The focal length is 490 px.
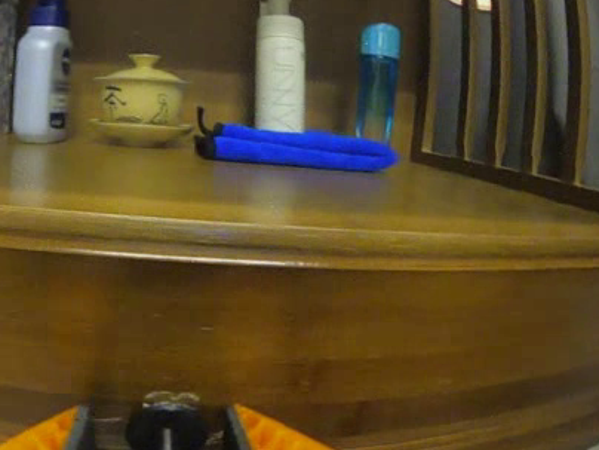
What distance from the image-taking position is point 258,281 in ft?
0.494

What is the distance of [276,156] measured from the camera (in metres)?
0.331

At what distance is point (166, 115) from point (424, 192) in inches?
8.01

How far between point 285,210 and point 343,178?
0.401 feet

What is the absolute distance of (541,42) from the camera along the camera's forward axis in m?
0.319

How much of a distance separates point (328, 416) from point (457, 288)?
70mm

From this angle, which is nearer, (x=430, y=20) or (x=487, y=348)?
(x=487, y=348)

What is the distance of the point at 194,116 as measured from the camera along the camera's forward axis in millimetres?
463

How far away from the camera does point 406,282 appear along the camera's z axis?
165mm

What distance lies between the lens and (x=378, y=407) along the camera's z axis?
175mm

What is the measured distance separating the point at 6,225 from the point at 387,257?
4.99 inches

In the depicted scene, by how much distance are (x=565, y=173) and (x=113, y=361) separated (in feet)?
1.041

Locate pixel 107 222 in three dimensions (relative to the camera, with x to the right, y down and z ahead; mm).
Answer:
(-60, -1, 143)

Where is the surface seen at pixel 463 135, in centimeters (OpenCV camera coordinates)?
(15.9, -9.2, 43.6)

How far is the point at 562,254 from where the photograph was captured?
193 millimetres

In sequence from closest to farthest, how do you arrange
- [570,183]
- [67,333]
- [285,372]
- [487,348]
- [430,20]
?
1. [67,333]
2. [285,372]
3. [487,348]
4. [570,183]
5. [430,20]

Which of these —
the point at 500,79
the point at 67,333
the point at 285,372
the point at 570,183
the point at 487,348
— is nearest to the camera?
the point at 67,333

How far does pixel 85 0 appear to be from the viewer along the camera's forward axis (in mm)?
406

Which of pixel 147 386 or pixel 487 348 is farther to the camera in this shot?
pixel 487 348

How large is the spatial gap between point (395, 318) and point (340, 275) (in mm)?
30

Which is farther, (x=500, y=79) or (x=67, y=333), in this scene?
(x=500, y=79)

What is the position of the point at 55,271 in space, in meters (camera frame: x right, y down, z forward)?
(-0.073, 0.017, 0.133)

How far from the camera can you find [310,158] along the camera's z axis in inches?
13.38
